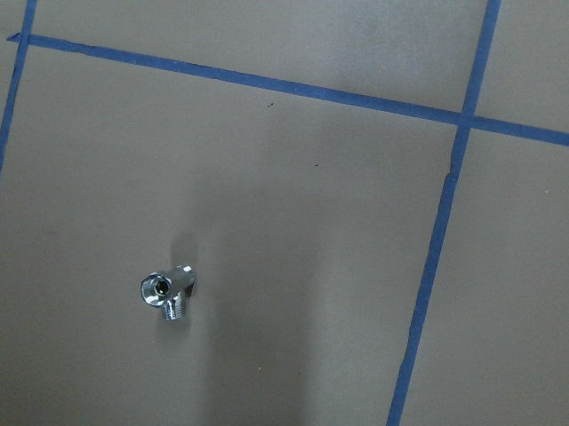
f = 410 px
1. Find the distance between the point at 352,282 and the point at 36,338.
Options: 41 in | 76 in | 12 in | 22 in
12 in
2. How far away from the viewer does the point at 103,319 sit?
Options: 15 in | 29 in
15 in
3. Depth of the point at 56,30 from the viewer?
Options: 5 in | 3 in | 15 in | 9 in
15 in
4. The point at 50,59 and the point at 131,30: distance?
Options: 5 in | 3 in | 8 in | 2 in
3 in
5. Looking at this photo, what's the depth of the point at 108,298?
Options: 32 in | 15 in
15 in
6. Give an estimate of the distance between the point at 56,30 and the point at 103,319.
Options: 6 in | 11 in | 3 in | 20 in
11 in
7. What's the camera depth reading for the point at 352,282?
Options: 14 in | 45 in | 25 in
14 in
